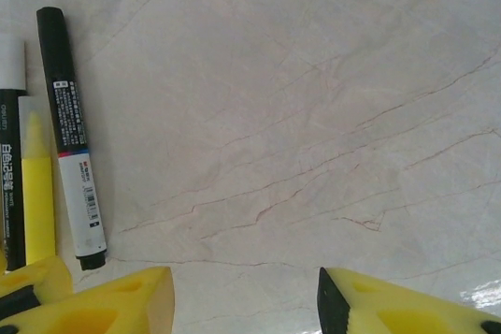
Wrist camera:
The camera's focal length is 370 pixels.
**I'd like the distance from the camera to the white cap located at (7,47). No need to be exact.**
It's 209 mm away.

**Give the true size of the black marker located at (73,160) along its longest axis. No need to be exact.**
144 mm or so.

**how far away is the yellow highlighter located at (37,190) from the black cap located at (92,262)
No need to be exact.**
Approximately 53 mm.

